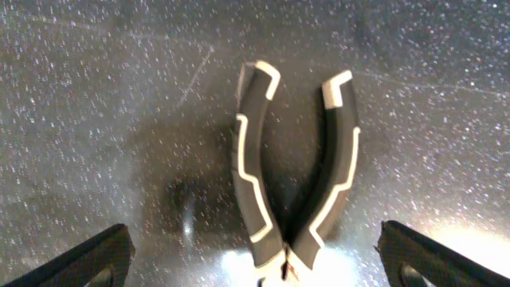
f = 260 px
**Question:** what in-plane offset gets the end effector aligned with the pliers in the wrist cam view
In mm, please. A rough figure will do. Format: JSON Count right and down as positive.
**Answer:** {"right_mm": 11, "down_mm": 19}

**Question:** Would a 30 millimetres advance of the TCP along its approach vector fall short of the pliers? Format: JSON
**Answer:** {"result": false}

